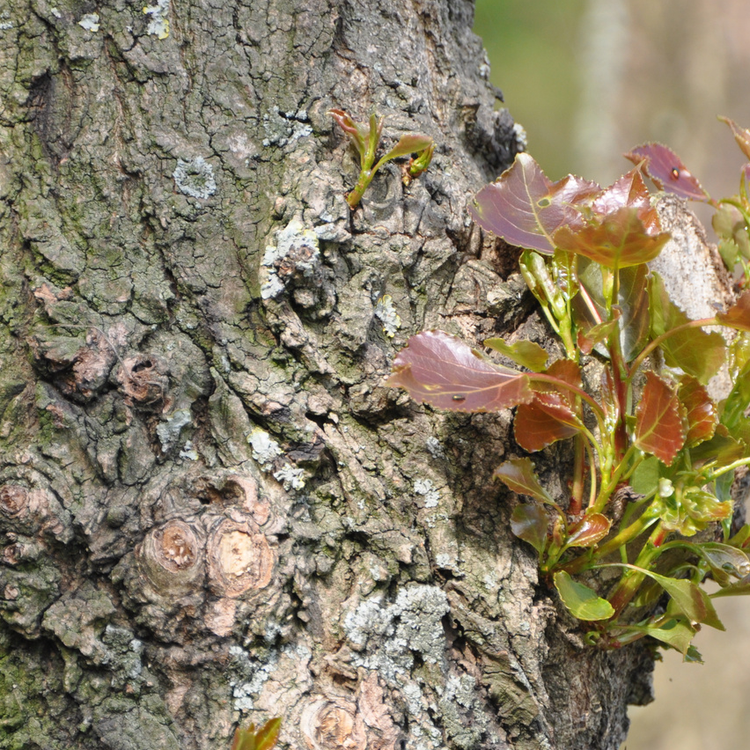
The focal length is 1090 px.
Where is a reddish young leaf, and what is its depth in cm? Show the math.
Location: (456, 376)
Endpoints: (394, 359), (532, 396)
Size in pixels = sqrt((532 - 394)**2 + (396 - 359)**2) = 143 px
True size ~ 3.9 cm
Depth = focal length * true size / size in pixels = 1090 * 3.9 / 143 = 29.7 cm
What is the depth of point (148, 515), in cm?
30.9
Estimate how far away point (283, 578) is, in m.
0.311
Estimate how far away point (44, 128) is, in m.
0.327
